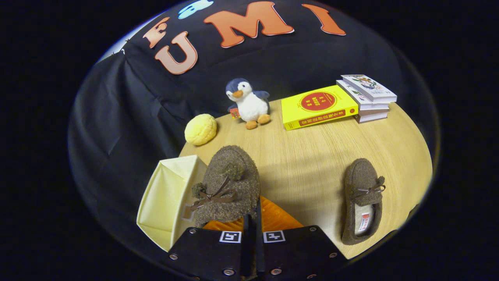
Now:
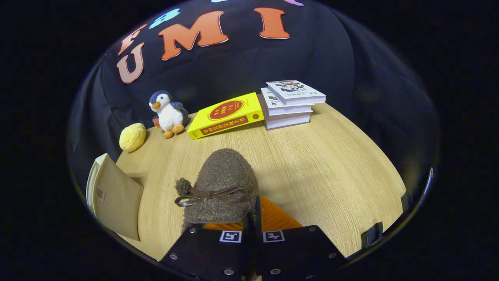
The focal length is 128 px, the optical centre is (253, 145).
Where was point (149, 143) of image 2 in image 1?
[225, 135]
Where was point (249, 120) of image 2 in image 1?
[346, 113]
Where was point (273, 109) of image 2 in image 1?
[363, 104]
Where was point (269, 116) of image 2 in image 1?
[360, 111]
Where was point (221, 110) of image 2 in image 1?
[313, 101]
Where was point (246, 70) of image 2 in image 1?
[319, 62]
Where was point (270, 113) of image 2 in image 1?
[361, 108]
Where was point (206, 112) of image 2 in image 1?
[294, 102]
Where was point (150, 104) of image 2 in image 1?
[229, 92]
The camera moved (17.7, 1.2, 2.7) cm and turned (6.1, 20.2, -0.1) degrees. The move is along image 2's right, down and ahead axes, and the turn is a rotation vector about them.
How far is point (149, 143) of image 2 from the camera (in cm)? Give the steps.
In image 1: (225, 135)
Lens distortion: too large to triangulate
Depth ≈ 45.2 cm
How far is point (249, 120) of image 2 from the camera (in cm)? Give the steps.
In image 1: (346, 113)
Lens distortion: too large to triangulate
Depth ≈ 38.3 cm
